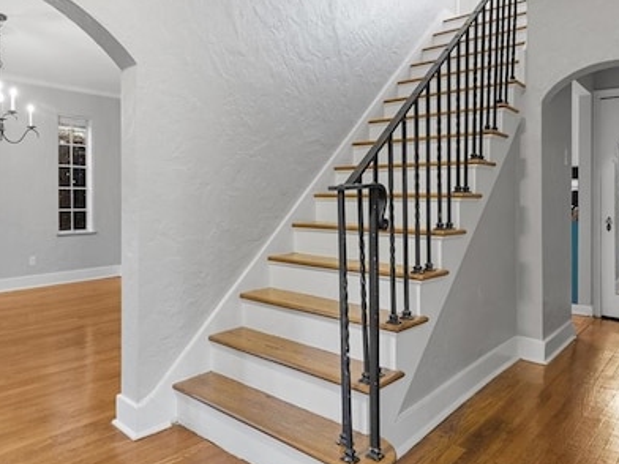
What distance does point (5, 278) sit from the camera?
5.29 meters

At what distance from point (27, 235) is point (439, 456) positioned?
523 centimetres

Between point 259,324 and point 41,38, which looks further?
point 41,38

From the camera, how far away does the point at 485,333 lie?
3.07 metres

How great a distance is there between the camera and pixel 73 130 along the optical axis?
19.4 ft

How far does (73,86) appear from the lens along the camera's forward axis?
567 cm

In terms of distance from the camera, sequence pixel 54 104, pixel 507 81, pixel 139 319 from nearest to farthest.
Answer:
pixel 139 319 < pixel 507 81 < pixel 54 104

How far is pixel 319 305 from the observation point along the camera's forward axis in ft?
8.30

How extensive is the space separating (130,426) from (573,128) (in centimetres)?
466

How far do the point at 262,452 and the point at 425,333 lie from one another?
888 mm

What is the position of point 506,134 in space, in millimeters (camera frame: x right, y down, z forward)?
(1258, -650, 3341)

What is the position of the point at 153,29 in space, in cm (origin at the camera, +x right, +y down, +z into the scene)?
(-74, -96, 212)

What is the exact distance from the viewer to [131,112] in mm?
2094

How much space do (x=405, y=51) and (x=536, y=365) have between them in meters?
2.67

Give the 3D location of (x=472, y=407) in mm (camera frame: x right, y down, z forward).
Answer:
(821, 904, 2753)

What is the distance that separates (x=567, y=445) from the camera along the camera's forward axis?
2.42 metres

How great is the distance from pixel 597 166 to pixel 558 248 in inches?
57.2

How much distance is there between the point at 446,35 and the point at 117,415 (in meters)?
4.30

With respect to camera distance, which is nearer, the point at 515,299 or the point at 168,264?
the point at 168,264

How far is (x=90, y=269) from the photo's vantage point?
20.4 ft

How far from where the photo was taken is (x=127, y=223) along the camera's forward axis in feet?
7.22

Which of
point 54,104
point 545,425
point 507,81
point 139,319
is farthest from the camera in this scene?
point 54,104
